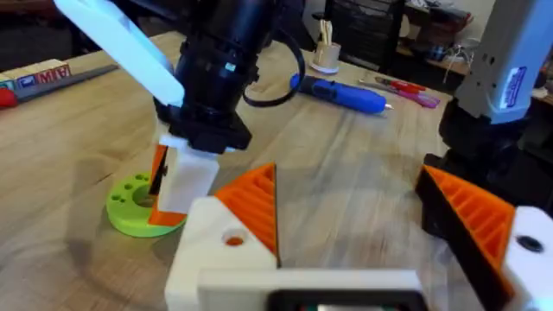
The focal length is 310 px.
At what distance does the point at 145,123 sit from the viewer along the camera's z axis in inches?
19.38

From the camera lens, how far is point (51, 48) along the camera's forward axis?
2496 millimetres

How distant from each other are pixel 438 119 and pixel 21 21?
3502mm

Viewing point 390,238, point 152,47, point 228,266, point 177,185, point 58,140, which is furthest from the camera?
point 58,140

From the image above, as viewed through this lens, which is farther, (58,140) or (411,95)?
(411,95)

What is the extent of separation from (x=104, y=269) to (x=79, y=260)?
0.026 m

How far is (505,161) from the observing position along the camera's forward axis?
400mm

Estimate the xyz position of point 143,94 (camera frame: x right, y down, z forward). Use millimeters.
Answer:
(-235, -116, 567)

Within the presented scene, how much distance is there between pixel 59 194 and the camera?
0.352 m

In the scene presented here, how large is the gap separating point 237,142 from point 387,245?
24.0 centimetres

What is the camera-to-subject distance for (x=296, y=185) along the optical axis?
0.438 m

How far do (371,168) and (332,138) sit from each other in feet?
0.306

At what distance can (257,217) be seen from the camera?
0.535 ft

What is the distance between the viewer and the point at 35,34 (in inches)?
104.59

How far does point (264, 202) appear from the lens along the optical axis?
16.9 centimetres

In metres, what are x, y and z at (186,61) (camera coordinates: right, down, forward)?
(-0.065, -0.072, 0.234)

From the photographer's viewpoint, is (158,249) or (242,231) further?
(158,249)

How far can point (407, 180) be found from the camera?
495mm

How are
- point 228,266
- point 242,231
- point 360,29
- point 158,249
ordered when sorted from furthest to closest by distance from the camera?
point 360,29 > point 158,249 > point 242,231 > point 228,266

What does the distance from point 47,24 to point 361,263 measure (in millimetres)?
3530

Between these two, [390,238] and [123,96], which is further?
[123,96]

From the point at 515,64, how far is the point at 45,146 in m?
0.570

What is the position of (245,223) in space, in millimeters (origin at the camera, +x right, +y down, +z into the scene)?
(-14, 33, 159)
